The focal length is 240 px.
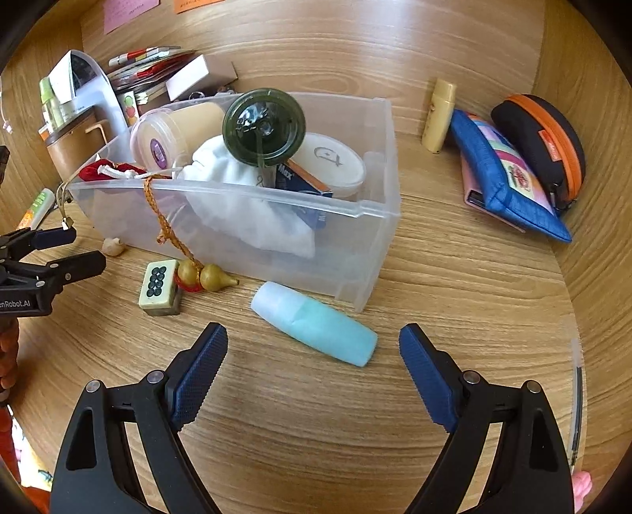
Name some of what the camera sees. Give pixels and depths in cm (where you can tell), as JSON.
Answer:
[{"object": "blue fabric pouch", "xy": [510, 182], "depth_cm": 14.4}, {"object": "dark green dropper bottle", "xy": [264, 127], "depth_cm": 10.3}, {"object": "clear plastic storage bin", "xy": [379, 222]}, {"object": "yellow tube", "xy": [439, 115], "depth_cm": 22.6}, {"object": "small golden gourd", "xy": [205, 279], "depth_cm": 13.9}, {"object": "pale turquoise squeeze bottle", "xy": [316, 322], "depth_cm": 12.4}]

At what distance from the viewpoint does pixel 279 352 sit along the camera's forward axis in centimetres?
12.7

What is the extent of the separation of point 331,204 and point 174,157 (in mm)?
131

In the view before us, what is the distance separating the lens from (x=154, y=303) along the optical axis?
0.125 meters

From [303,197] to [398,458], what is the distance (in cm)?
13.4

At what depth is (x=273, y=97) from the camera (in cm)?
9.5

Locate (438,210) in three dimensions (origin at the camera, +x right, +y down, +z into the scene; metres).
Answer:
(0.117, -0.048, 0.202)

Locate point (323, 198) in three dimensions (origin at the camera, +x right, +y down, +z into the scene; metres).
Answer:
(0.004, -0.024, 0.088)

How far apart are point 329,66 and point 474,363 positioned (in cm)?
35.5

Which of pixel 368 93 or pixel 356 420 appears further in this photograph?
pixel 368 93

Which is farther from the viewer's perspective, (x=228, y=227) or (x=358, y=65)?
(x=358, y=65)

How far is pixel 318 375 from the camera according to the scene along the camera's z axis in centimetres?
12.0

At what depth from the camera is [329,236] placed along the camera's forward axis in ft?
0.326

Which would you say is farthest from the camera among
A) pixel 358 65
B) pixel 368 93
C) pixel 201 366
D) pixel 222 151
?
pixel 368 93

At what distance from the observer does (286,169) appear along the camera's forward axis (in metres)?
0.145

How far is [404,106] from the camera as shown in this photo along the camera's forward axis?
0.270 meters

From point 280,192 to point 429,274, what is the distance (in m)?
0.123

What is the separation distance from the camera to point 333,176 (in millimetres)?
159
